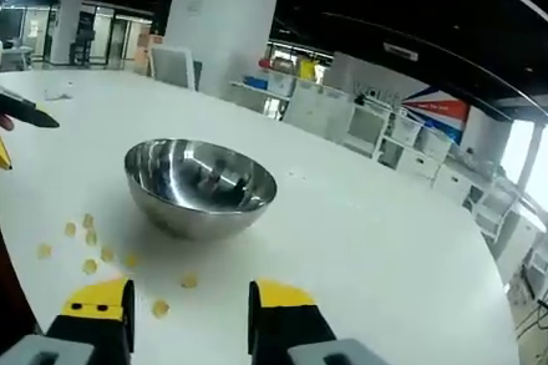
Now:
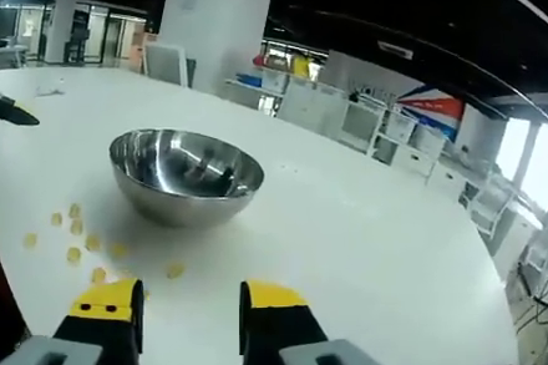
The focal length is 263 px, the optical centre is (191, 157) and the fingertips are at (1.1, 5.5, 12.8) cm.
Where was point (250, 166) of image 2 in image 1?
[264, 178]
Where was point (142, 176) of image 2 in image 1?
[156, 186]
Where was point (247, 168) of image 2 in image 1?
[260, 180]
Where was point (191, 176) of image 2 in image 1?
[204, 186]
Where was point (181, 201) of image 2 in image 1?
[195, 215]
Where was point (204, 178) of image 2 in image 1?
[217, 189]
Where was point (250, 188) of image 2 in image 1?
[263, 200]
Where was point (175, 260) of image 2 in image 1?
[188, 270]
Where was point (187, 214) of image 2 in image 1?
[201, 227]
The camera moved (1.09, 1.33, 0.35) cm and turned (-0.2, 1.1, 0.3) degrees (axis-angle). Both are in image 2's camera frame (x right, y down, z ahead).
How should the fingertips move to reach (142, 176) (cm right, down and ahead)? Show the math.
Match in image 1: (156, 186)
Lens distortion: small
Without the rotation = (156, 186) rotated by (0.2, -1.1, -0.3) degrees = (151, 185)
Shift in x = 151 - 142 = 9 px, too small to triangulate
Estimated depth ~ 35.7 cm
Right of the camera ~ -6.8 cm
Down from the camera ~ 2.6 cm
Offset = (right, down, depth) - fingertips = (-6.8, 2.6, 35.7) - (1.1, 5.5, 12.8) = (-7.9, -2.9, 22.9) cm
Between the fingers? no
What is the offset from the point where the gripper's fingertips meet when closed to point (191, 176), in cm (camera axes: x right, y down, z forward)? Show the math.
Match in image 1: (204, 186)
Lens distortion: small
Without the rotation = (204, 186) rotated by (0.2, -1.1, -0.3) degrees = (199, 185)
Shift in y = 185 - 176 = 9 px, too small to triangulate
Estimated depth ~ 37.3 cm
Right of the camera = (x - centre x) * depth / focal length = (191 - 191) * 37.3 / 263 = 0.0 cm
Down from the camera = (y - centre y) * depth / focal length = (176 - 157) * 37.3 / 263 = 2.7 cm
Offset = (right, down, depth) - fingertips = (0.0, 2.7, 37.3) - (1.1, 5.5, 12.8) = (-1.1, -2.8, 24.5) cm
Between the fingers? no
